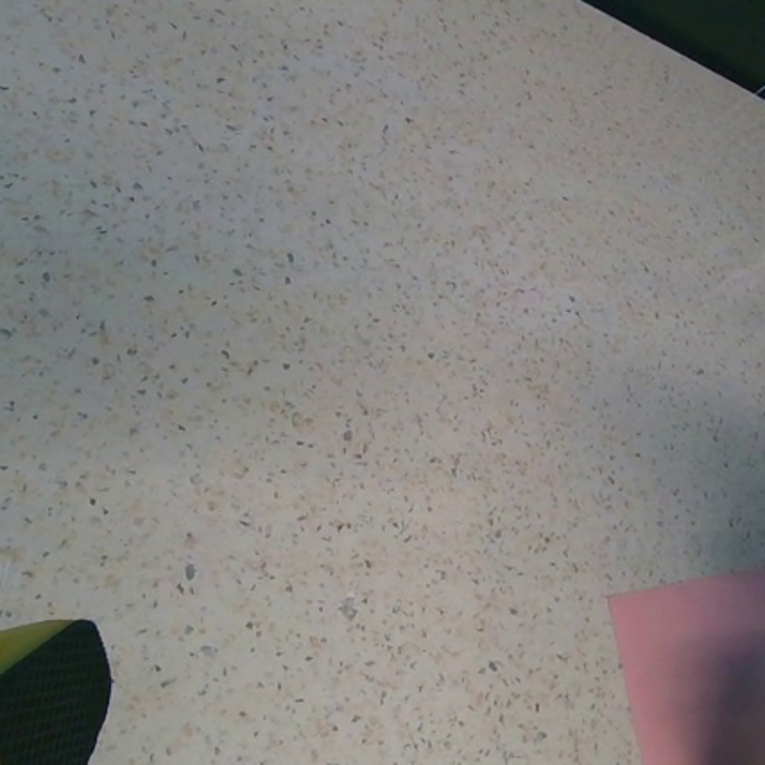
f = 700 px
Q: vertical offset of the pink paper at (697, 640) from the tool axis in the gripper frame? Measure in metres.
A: 0.211 m down
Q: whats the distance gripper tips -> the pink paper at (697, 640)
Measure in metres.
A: about 0.329 m
